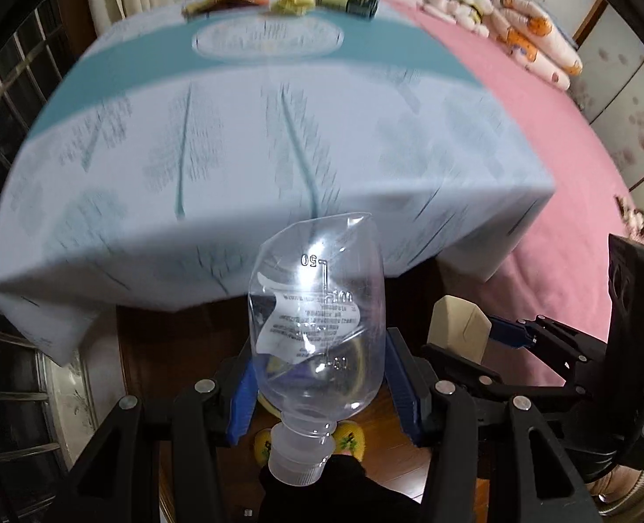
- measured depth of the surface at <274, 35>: 25 cm
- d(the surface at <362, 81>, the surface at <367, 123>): 7 cm
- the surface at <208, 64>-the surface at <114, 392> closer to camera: the surface at <208, 64>
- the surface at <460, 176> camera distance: 20 cm
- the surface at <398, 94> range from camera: 23 cm
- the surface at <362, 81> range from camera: 23 cm
